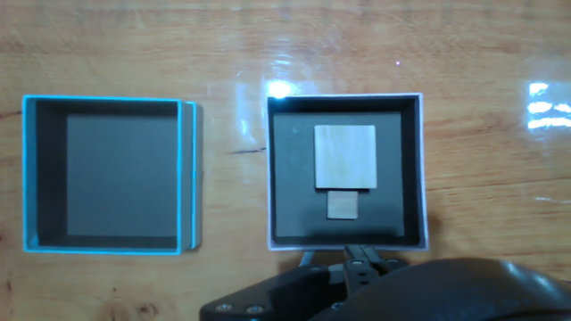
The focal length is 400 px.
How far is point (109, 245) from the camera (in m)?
0.396
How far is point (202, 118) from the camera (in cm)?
45.1
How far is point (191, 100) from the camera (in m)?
0.451
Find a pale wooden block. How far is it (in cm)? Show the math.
Pixel: (345, 143)
Edges: (345, 126), (345, 188)
Apparent size = 188 − 126 = 62 px
True size ≈ 5.9 cm
Distance from the camera = focal length × true size ÷ apparent size = 400 × 5.9 ÷ 62 = 38.1 cm
